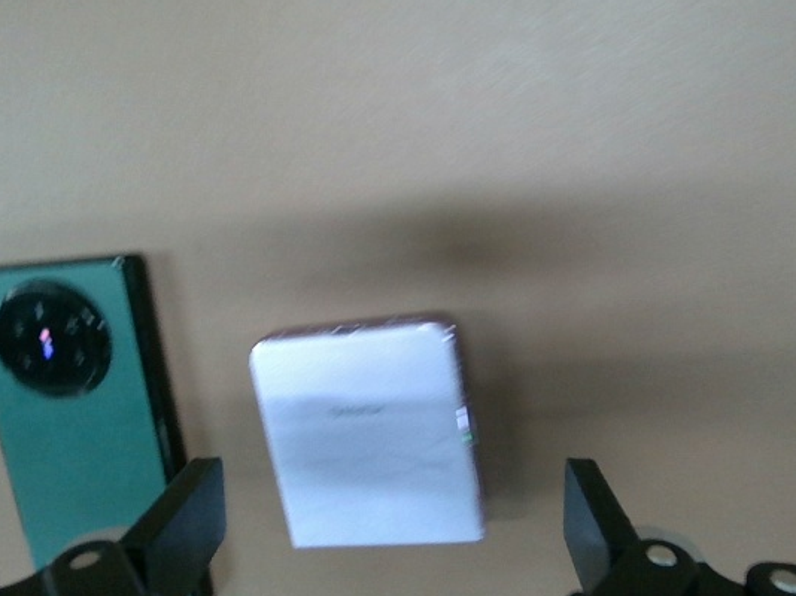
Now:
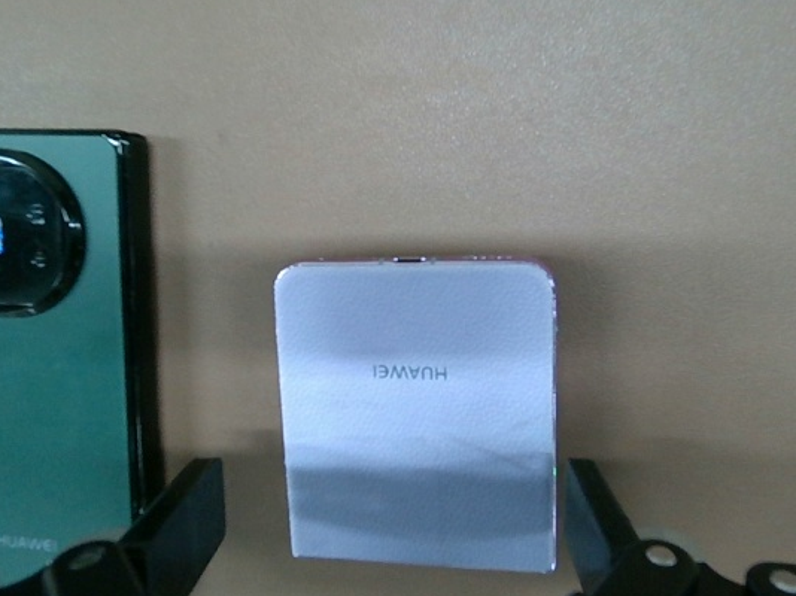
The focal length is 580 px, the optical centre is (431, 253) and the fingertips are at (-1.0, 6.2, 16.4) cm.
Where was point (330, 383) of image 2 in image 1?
[300, 424]
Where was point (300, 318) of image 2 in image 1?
[272, 379]
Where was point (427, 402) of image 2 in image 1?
[370, 432]
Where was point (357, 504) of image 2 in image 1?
[333, 507]
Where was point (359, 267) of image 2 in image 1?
[308, 340]
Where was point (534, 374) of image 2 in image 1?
[443, 405]
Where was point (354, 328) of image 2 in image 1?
[310, 385]
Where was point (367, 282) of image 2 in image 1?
[315, 351]
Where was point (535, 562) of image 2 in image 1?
[466, 535]
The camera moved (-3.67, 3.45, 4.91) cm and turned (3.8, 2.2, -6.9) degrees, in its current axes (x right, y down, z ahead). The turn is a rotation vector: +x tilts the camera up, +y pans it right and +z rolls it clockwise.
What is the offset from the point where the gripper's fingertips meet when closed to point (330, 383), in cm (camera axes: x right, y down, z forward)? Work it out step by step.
Match in image 1: (300, 424)
Lens distortion: small
With the camera's turn undone = (300, 424) rotated by (-3.8, -2.2, 6.9) degrees = (251, 450)
Shift in x = 251 - 330 = -79 px
Pixels from centre = 251 - 431 = -180 px
Depth = (focal length · move right - pixels from centre · move ahead) / shift = (580 · (-3.67) - (-180) · 4.91) / (-79) = (-2128.6 - (-883.8)) / (-79) = -1244.8 / (-79) = 15.8 cm
Right of the camera = (x - centre x) · depth / focal length = (330 - 431) · 15.8 / 580 = -2.8 cm
Down from the camera = (y - centre y) · depth / focal length = (383 - 253) · 15.8 / 580 = 3.5 cm
From the fingertips = (right, down, depth) - fingertips = (-2.8, 3.5, 15.8) - (-1.0, 6.2, 16.4) = (-1.8, -2.7, -0.6) cm
Between the fingers? no
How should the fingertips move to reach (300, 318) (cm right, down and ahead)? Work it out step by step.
Match in image 1: (272, 379)
Lens distortion: small
With the camera's turn undone = (272, 379) rotated by (-3.8, -2.2, 6.9) degrees = (228, 400)
Shift in y = 400 - 318 = 82 px
Pixels from centre = 400 - 253 = 147 px
Depth = (focal length · move down - pixels from centre · move ahead) / shift = (580 · 3.45 - 147 · 4.91) / 82 = (2001 - 721.77) / 82 = 1279.23 / 82 = 15.6 cm
Right of the camera = (x - centre x) · depth / focal length = (300 - 431) · 15.6 / 580 = -3.5 cm
Down from the camera = (y - centre y) · depth / focal length = (318 - 253) · 15.6 / 580 = 1.7 cm
From the fingertips = (right, down, depth) - fingertips = (-3.5, 1.7, 15.6) - (-1.0, 6.2, 16.4) = (-2.5, -4.5, -0.8) cm
Between the fingers? no
